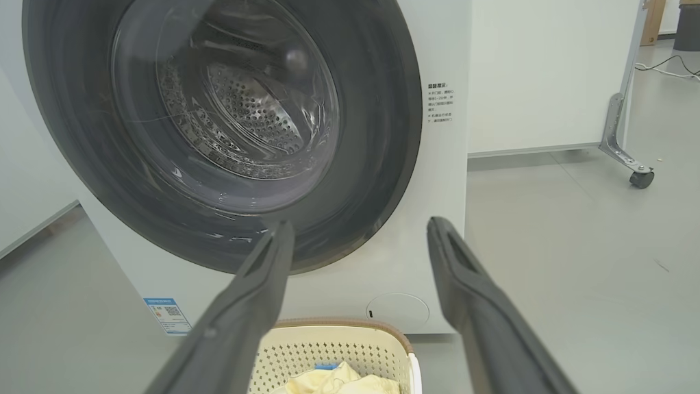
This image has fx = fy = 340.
Q: How far from the spot at x=61, y=279 is the spot at x=537, y=124? Report lengths in centimeters. Tell me briefly.
A: Close to 145.1 centimetres.
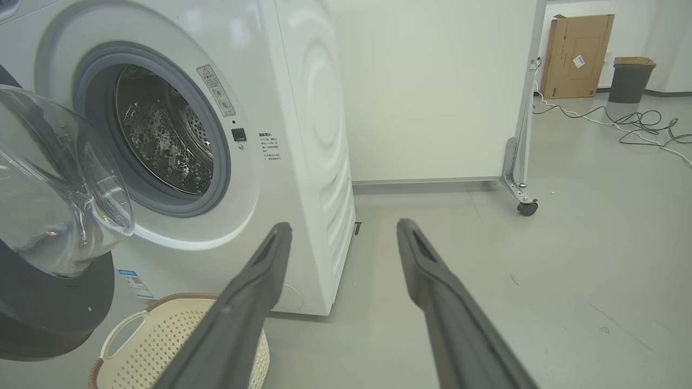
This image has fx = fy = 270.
Q: How far from the spot at x=579, y=186 is the spot at x=94, y=290? Report lengths in centimeters. Tell me briefly.
A: Close to 148.2 centimetres.
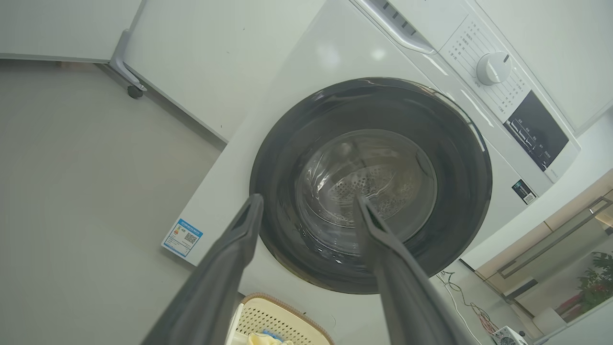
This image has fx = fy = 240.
Q: How far from the spot at x=289, y=27 is the spot at x=513, y=249? Report lengths in centimeters. Tell me briefly.
A: Close to 401.8 centimetres.
